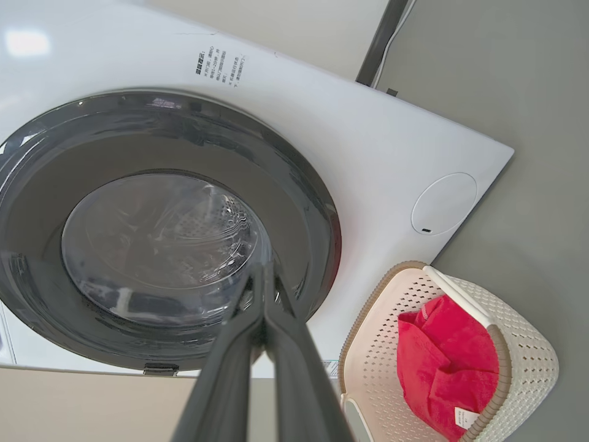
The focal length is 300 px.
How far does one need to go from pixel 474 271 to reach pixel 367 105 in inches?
13.38

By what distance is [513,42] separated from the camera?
21.86 inches

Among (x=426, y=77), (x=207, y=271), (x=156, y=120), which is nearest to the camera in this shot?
(x=156, y=120)

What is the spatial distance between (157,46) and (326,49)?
26.93 inches

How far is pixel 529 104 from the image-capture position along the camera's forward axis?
51.2 cm

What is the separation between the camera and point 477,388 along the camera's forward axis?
0.411 meters

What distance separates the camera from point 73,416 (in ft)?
3.793

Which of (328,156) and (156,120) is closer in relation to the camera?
(156,120)

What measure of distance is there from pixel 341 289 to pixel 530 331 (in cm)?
27.0

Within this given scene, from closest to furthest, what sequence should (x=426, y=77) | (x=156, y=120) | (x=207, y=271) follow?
(x=156, y=120) → (x=207, y=271) → (x=426, y=77)

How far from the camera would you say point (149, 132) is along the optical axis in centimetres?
31.7

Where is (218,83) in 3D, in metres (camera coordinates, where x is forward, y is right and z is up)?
(0.352, -0.088, 0.158)

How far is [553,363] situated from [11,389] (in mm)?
1844

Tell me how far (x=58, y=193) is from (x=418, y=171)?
491 mm

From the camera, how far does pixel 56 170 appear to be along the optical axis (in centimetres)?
31.2

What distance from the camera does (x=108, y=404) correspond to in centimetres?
125.8

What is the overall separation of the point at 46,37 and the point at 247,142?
231 mm

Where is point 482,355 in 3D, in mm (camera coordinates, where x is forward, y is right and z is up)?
(426, 258, -185)

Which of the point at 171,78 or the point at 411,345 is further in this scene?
the point at 411,345

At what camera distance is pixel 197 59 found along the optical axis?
1.103ft

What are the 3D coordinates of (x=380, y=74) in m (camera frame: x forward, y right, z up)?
(0.947, 0.248, 0.428)

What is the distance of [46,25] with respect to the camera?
0.285m

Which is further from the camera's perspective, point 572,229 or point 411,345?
point 411,345
